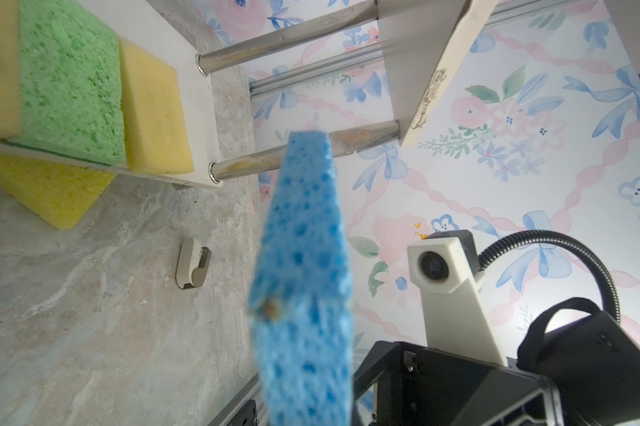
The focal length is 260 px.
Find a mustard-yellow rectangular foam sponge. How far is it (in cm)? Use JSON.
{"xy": [157, 145], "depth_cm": 25.8}
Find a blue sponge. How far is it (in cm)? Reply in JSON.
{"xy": [299, 345], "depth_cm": 5.2}
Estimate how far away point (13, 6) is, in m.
0.162
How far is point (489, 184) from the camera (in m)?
0.637
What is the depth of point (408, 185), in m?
0.686
